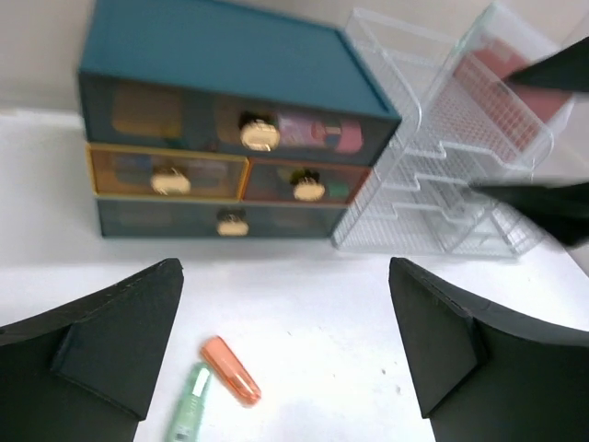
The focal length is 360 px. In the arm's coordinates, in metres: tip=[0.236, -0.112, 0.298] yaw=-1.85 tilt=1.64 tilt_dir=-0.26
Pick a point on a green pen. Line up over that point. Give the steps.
Green pen: at (185, 425)
Going straight down, the gripper lands at: (203, 436)
Gap right in the picture ≈ -0.020 m
Gap up in the picture ≈ 0.005 m
Picture right, in the arm's axes = (cos(yaw), sin(yaw)) = (cos(-1.85), sin(-1.85)) = (-0.276, -0.961)
Picture up, in the arm's axes = (-sin(yaw), cos(yaw)) = (0.961, -0.276)
Move = gap right × picture right + gap up × picture up = -0.020 × (-0.276, -0.961) + 0.005 × (0.961, -0.276) = (0.010, 0.018) m
Target = tip + move = (0.236, -0.112) + (0.010, 0.018) = (0.246, -0.094) m
Length of the move = √(0.010² + 0.018²) = 0.021 m
Already lined up (within 0.02 m)? 0.021 ≥ 0.02, so no
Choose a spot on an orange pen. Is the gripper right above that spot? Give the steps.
Orange pen: at (215, 352)
Going straight down, the gripper lands at: (203, 436)
Gap right in the picture ≈ -0.002 m
Gap up in the picture ≈ 0.080 m
Picture right, in the arm's axes = (cos(yaw), sin(yaw)) = (cos(-1.85), sin(-1.85)) = (-0.276, -0.961)
Picture up, in the arm's axes = (-sin(yaw), cos(yaw)) = (0.961, -0.276)
Move = gap right × picture right + gap up × picture up = -0.002 × (-0.276, -0.961) + 0.080 × (0.961, -0.276) = (0.077, -0.020) m
Target = tip + move = (0.236, -0.112) + (0.077, -0.020) = (0.313, -0.132) m
Length of the move = √(0.077² + (-0.020)²) = 0.080 m
Lined up (within 0.02 m)? 0.080 ≥ 0.02, so no
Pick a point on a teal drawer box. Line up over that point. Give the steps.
Teal drawer box: at (209, 75)
Going straight down, the gripper lands at: (203, 436)
Gap right in the picture ≈ -0.065 m
Gap up in the picture ≈ 0.253 m
Picture right, in the arm's axes = (cos(yaw), sin(yaw)) = (cos(-1.85), sin(-1.85)) = (-0.276, -0.961)
Picture up, in the arm's axes = (-sin(yaw), cos(yaw)) = (0.961, -0.276)
Move = gap right × picture right + gap up × picture up = -0.065 × (-0.276, -0.961) + 0.253 × (0.961, -0.276) = (0.261, -0.007) m
Target = tip + move = (0.236, -0.112) + (0.261, -0.007) = (0.497, -0.119) m
Length of the move = √(0.261² + (-0.007)²) = 0.261 m
Already lined up (within 0.02 m)? 0.261 ≥ 0.02, so no
